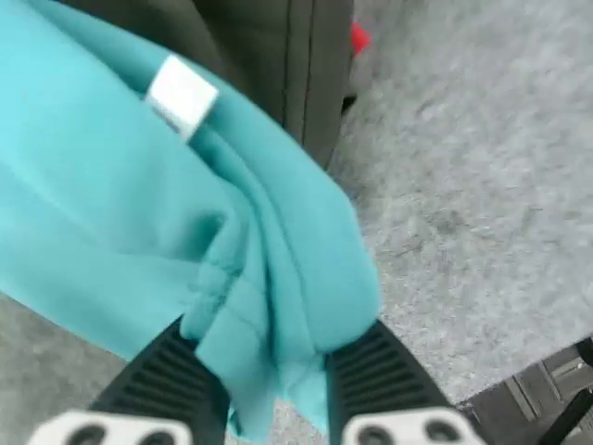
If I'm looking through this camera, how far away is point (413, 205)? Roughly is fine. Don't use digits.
Eight inches.
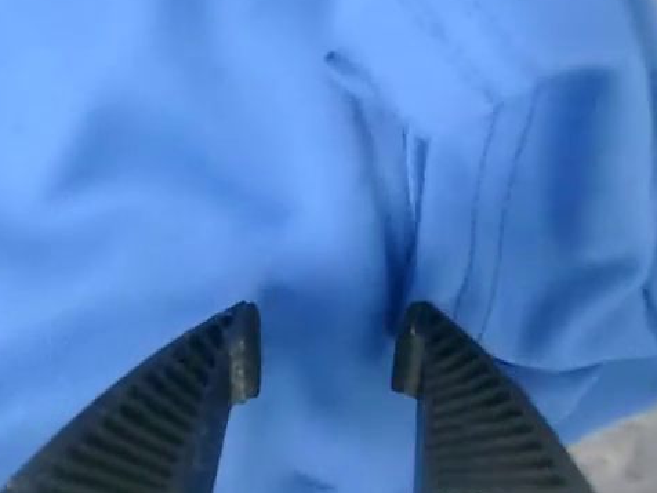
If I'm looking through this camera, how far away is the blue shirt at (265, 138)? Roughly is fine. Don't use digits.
Five inches.
